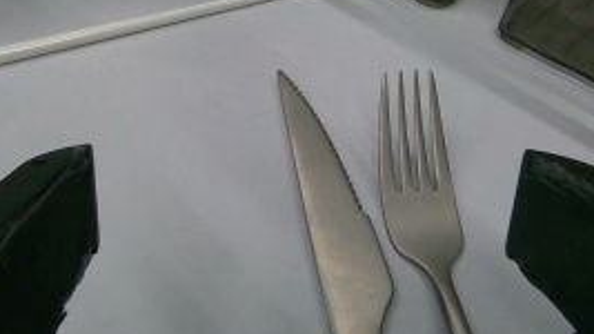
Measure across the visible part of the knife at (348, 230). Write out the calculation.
True size ≈ 1.8 cm
Edge pixels: (312, 238), (369, 226)
Size in pixels = √((369 - 312)² + (238 - 226)²) = 58 px
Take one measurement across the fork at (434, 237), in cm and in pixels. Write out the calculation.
True size ≈ 2.2 cm
Edge pixels: (394, 245), (462, 232)
Size in pixels = √((462 - 394)² + (245 - 232)²) = 69 px
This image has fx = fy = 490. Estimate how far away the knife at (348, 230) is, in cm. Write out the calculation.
Distance from the camera = focal length · true size / size in pixels = 490 · 1.8 / 58 = 15.2 cm
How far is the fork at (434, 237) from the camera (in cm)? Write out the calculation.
Distance from the camera = focal length · true size / size in pixels = 490 · 2.2 / 69 = 15.6 cm
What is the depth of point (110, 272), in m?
0.15
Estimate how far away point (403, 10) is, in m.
0.23
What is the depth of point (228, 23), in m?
0.23
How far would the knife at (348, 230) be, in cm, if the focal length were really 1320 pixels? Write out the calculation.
Distance from the camera = focal length · true size / size in pixels = 1320 · 1.8 / 58 = 41.0 cm
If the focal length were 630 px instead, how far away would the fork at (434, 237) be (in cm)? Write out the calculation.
Distance from the camera = focal length · true size / size in pixels = 630 · 2.2 / 69 = 20.1 cm
